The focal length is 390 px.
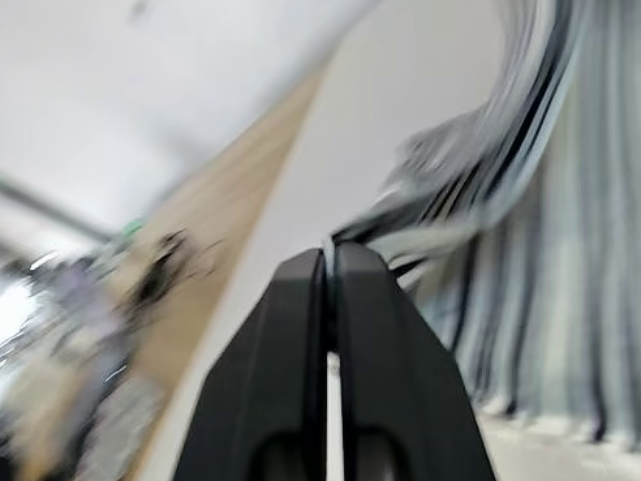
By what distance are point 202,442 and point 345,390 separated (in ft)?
0.070

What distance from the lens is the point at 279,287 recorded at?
7.5cm

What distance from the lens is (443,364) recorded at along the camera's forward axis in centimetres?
6.2

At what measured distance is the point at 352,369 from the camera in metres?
0.060

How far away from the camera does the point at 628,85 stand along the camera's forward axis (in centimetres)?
23.4

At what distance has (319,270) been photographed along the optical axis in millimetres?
82

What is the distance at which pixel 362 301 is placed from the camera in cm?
7.0

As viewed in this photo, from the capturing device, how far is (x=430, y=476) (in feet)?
0.155

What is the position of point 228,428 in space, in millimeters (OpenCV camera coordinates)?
(-13, 26, 54)

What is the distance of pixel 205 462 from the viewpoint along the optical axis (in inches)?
1.99

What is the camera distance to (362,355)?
6.1cm

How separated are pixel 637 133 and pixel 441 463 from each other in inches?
9.56

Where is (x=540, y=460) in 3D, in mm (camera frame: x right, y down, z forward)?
(100, 101, 184)

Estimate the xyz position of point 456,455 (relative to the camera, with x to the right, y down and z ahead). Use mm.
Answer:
(17, 27, 50)
